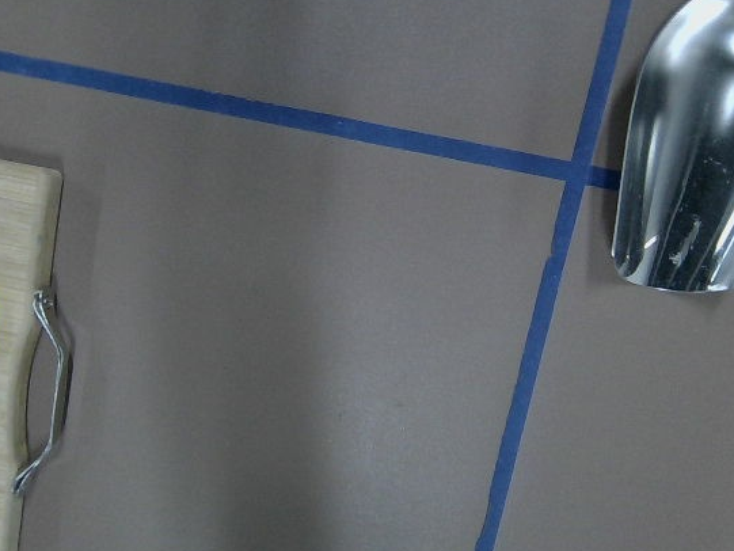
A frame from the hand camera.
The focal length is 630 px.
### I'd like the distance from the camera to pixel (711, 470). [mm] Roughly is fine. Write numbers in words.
Three hundred forty-one millimetres

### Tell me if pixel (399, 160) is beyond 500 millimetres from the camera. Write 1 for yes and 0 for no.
0

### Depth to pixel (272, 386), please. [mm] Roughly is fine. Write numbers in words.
Three hundred forty millimetres

